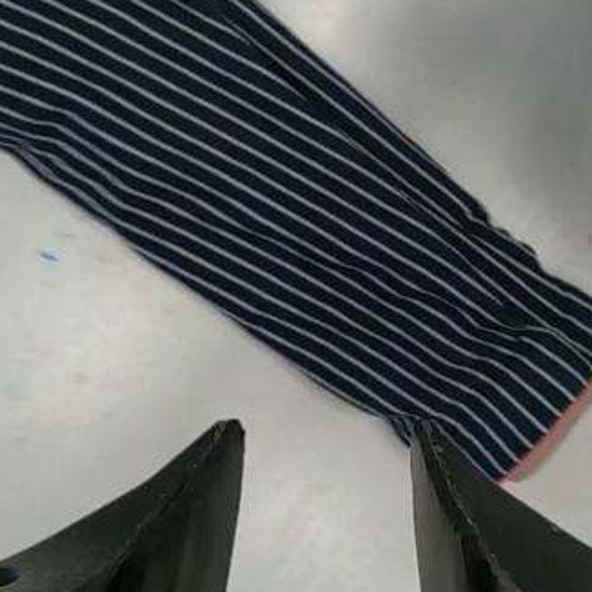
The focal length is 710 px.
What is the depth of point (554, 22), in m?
0.27
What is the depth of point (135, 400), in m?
0.26
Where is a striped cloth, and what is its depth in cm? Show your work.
Pixel: (98, 48)
Edges: (192, 287), (338, 77)
Apparent size = √((338 - 192)² + (287 - 77)²) = 256 px
Physical size ≈ 9.3 cm
Depth = focal length · physical size / apparent size = 710 · 9.3 / 256 = 25.8 cm
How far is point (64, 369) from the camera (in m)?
0.26
